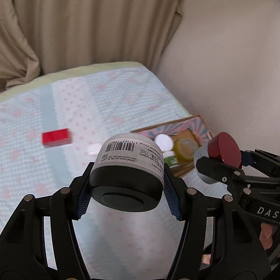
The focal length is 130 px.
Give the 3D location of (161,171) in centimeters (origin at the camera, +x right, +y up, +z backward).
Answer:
(1.4, -2.2, -8.8)

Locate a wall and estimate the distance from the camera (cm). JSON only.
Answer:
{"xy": [225, 75], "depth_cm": 52.9}

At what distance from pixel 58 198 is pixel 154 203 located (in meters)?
0.061

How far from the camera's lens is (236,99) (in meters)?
0.537

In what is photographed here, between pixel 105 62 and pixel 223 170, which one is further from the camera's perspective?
pixel 105 62

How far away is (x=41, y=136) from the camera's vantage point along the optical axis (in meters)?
0.388

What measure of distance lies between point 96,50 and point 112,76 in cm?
25.8

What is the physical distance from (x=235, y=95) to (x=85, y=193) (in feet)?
2.464

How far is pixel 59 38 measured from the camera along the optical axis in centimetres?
43.9

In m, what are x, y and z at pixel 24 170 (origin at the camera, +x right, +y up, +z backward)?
(-0.380, -0.113, -0.311)

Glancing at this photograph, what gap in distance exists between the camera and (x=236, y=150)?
126 millimetres

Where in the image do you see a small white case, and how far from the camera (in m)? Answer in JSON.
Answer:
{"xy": [94, 150], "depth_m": 0.419}

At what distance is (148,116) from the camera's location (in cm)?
55.3

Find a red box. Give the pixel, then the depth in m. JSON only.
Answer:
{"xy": [56, 138], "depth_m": 0.370}

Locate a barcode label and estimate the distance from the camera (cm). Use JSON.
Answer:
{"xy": [129, 163], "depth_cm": 7.5}

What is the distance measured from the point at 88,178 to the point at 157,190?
47 millimetres

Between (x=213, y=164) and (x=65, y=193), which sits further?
(x=213, y=164)

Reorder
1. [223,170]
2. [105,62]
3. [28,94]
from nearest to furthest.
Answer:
[223,170]
[28,94]
[105,62]

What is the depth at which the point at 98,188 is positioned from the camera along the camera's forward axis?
0.242ft

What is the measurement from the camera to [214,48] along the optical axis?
1.647 ft

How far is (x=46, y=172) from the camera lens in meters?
0.343
